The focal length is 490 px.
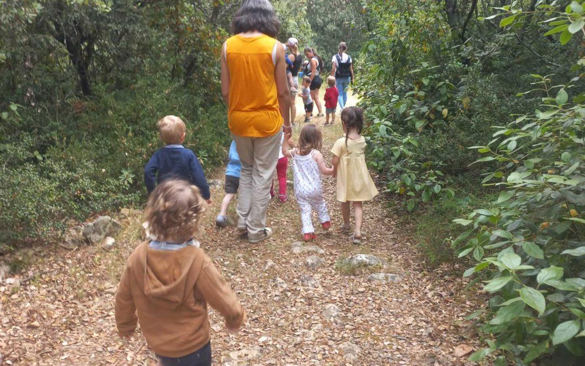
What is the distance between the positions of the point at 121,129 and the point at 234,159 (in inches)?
93.7

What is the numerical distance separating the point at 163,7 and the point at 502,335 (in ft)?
23.5

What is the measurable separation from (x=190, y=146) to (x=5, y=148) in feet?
8.08

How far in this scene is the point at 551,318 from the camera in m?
2.21

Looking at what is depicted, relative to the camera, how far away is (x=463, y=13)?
6.55 meters

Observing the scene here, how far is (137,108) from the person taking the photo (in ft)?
23.5

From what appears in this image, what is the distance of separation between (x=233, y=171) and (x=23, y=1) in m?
2.65

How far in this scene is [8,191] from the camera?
440 centimetres

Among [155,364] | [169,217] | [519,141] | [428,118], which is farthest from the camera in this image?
[428,118]

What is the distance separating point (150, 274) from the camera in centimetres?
217

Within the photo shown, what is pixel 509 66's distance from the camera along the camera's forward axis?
18.0ft

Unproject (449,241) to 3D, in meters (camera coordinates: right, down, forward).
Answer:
(1.35, 0.50, 4.22)

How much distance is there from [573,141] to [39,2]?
19.1 ft

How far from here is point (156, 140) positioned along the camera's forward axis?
22.1 feet

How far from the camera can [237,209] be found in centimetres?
496

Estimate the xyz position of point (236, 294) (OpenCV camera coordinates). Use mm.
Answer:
(-466, 932, 4113)

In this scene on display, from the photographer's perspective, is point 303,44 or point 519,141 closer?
point 519,141

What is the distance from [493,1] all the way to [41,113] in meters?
6.52

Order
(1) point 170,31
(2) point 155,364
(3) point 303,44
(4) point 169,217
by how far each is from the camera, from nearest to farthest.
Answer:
1. (4) point 169,217
2. (2) point 155,364
3. (1) point 170,31
4. (3) point 303,44

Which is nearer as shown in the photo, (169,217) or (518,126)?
(169,217)

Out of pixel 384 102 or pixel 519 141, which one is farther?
pixel 384 102

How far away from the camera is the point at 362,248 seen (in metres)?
4.84

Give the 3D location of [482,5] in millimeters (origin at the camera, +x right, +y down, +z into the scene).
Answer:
(2597, -2423, 6703)
